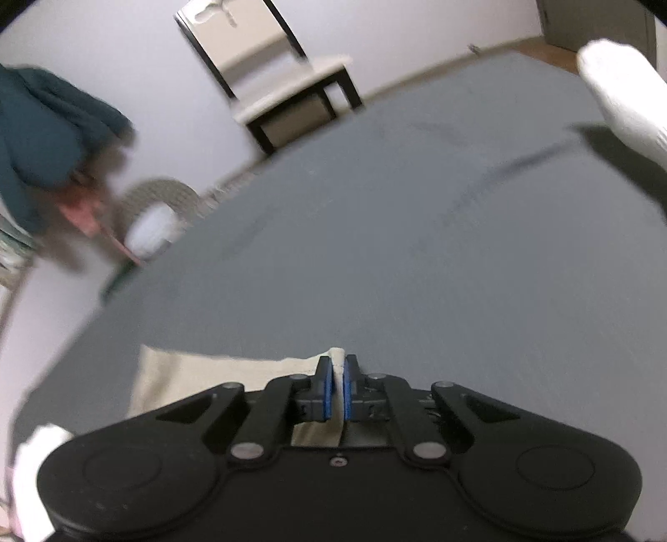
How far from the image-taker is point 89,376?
290 mm

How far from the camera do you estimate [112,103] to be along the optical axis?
883mm

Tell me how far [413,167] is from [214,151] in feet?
4.331

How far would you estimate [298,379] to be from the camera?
0.325ft

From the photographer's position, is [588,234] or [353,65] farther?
[353,65]

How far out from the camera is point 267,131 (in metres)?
0.899

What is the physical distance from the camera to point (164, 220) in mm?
1047

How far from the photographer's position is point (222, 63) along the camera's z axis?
0.936 meters

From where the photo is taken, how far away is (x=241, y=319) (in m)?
0.224

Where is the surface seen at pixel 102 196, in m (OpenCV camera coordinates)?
(-1.065, -0.416, 1.050)

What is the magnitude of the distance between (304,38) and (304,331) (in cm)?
137.3

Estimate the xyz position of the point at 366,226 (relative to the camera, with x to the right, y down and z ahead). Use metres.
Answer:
(0.019, -0.046, 0.223)

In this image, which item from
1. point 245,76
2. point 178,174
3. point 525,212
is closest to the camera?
point 525,212

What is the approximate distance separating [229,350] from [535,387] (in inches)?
7.70

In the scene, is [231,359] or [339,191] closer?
[231,359]

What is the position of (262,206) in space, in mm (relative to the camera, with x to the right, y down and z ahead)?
(-77, -82, 294)

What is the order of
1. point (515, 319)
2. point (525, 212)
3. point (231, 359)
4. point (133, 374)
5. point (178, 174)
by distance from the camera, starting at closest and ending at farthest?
point (515, 319) → point (525, 212) → point (231, 359) → point (133, 374) → point (178, 174)

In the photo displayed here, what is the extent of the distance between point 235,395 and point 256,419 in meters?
0.016

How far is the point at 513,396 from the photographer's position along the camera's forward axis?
4.98 inches

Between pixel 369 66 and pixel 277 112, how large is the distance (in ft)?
2.196

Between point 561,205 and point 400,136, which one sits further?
point 400,136

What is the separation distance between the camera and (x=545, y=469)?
4.5 cm

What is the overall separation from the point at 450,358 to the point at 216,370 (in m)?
0.150
